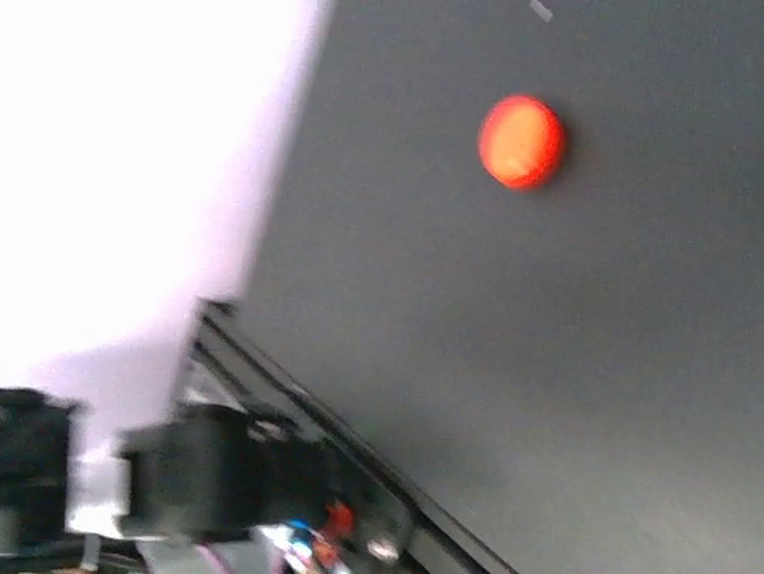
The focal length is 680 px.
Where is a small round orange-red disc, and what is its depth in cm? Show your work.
Location: (520, 141)
Edge pixels: (497, 178), (545, 106)
Size in the image = √((545 - 497)² + (178 - 106)²) = 87 px
Actual size ≈ 4.7 cm
Distance from the camera = focal length · actual size / size in the image = 680 · 4.7 / 87 = 36.7 cm
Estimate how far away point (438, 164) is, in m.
0.470
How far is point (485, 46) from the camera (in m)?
0.449
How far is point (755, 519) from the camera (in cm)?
29.5
